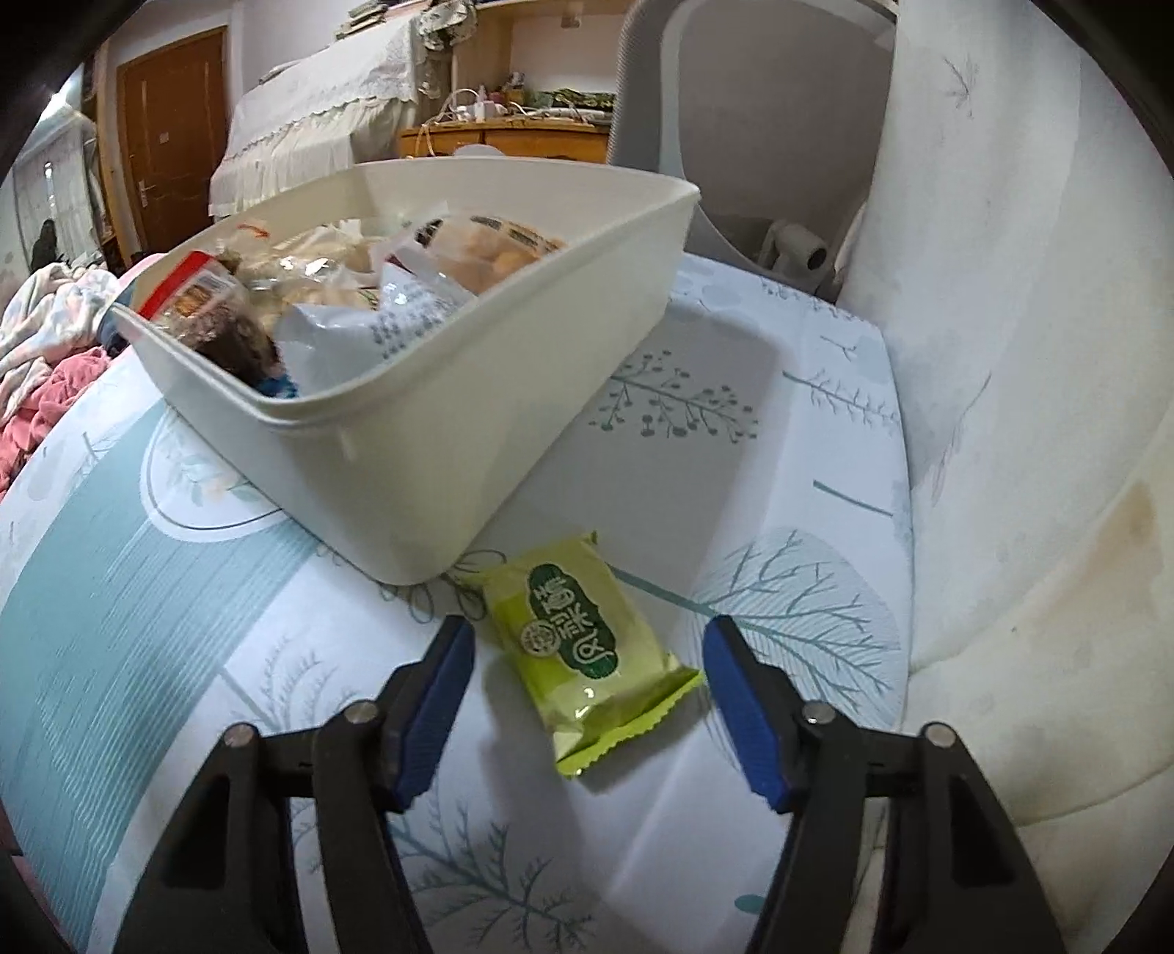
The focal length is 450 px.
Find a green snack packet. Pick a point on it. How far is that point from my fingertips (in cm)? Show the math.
Where the fingertips would meet: at (592, 630), depth ≈ 12.9 cm
Green snack packet: at (601, 680), depth ≈ 11.7 cm
Ahead = object depth - fingertip depth = 11.7 - 12.9 = -1.2 cm
Right of the fingertips ≈ 0.2 cm
Down from the fingertips ≈ 1.1 cm
Total distance = sqrt(ahead^2 + right^2 + down^2) = sqrt((-1.2)^2 + 0.2^2 + 1.1^2) = 1.6 cm
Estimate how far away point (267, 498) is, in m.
0.163
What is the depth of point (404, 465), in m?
0.095
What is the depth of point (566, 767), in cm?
10.5
